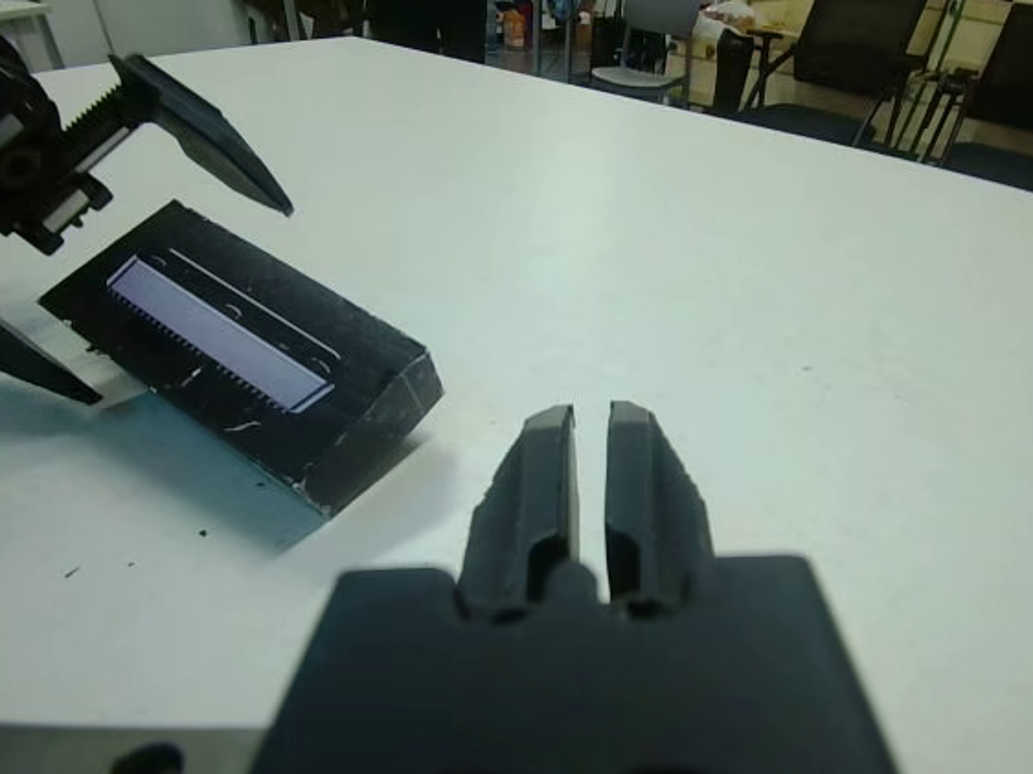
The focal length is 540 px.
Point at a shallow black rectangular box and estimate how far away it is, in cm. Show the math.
Pixel: (315, 388)
Edges: (191, 415), (296, 271)
Apparent size = √((296 − 191)² + (415 − 271)²) = 178 px
Physical size ≈ 5.3 cm
Depth = focal length × physical size ÷ apparent size = 540 × 5.3 ÷ 178 = 16.1 cm
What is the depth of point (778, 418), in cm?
21.5
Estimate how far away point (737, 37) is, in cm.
213.4
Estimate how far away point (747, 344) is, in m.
0.252
